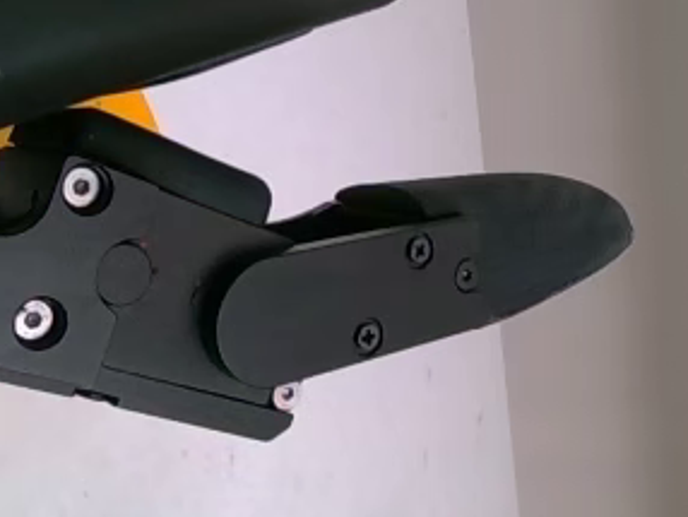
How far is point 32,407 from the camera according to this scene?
0.246 metres

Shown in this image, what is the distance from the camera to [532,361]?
62.7 cm

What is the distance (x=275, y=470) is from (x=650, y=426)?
0.335m

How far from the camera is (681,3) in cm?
52.3

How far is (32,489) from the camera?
0.806 feet

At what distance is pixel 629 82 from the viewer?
547 mm

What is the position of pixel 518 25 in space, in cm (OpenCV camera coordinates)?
(10.4, -13.9, 55.5)

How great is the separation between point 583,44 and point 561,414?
24.5 centimetres

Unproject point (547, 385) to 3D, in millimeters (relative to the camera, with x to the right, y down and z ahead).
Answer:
(134, 84, 631)

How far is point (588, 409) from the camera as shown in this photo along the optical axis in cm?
62.8

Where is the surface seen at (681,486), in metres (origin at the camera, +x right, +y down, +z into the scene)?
(0.221, 0.149, 0.627)

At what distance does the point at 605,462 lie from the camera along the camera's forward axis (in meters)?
0.639

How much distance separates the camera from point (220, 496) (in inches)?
13.28

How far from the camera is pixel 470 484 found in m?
0.592
